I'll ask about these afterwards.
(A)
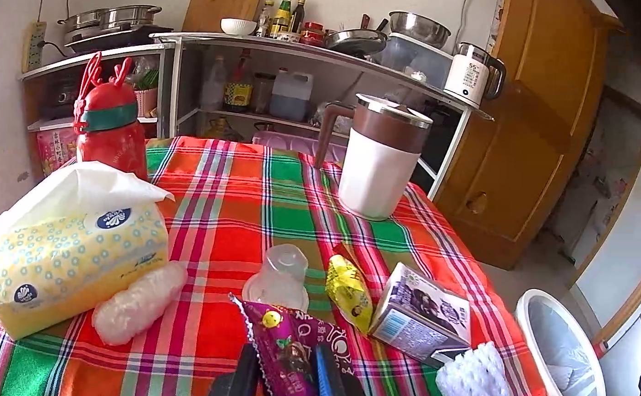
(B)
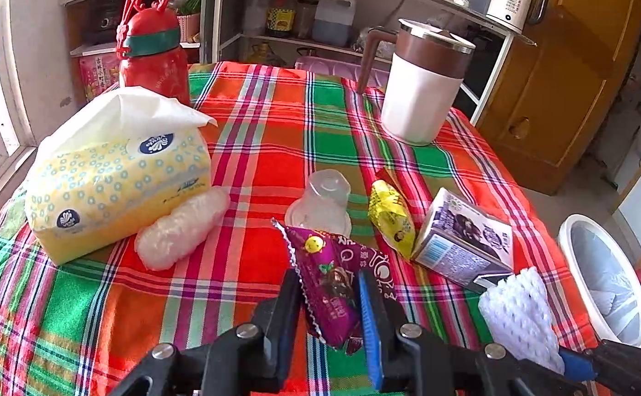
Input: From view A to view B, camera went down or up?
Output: down
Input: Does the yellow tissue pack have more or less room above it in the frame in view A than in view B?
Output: more
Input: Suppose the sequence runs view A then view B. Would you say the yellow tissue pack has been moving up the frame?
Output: yes
